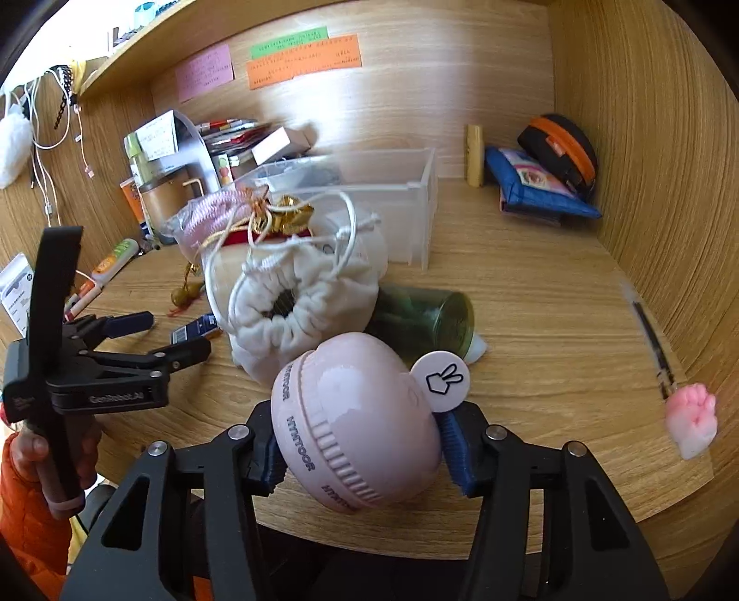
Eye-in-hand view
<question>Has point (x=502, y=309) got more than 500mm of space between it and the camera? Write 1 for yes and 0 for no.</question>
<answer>0</answer>
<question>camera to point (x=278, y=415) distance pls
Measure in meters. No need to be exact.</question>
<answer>roughly 0.08m</answer>
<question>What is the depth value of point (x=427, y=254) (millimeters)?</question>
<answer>roughly 247mm</answer>
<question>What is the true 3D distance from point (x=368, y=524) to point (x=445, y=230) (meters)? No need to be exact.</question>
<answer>roughly 0.28m</answer>
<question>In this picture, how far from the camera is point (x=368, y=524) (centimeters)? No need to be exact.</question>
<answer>roughly 11cm</answer>
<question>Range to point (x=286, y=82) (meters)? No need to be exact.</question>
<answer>roughly 0.36m</answer>
